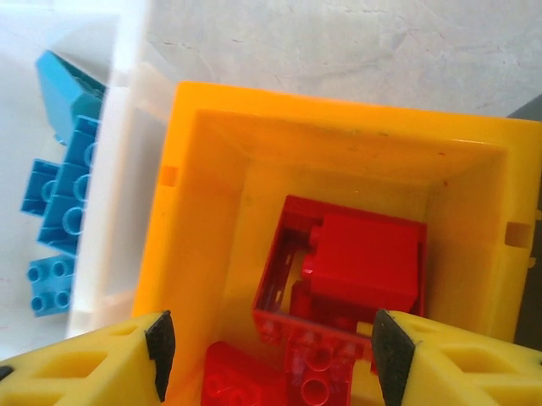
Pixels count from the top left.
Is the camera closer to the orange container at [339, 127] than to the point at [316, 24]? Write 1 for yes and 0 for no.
1

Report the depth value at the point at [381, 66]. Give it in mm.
Approximately 183 millimeters.

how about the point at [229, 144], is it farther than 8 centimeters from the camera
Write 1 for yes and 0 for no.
1

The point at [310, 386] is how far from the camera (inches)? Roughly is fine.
Approximately 6 inches.

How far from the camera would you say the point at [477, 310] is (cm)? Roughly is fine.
Estimated at 10 centimeters.

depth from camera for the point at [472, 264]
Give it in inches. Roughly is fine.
About 4 inches.

